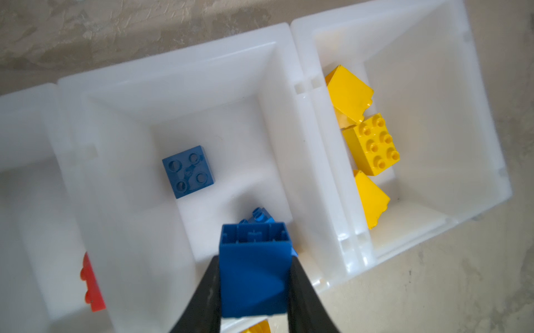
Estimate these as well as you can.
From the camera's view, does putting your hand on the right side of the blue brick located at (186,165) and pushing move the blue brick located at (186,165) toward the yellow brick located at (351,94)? no
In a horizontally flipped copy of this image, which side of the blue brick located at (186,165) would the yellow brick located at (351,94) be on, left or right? left
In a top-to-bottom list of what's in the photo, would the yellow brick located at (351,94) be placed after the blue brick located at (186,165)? no
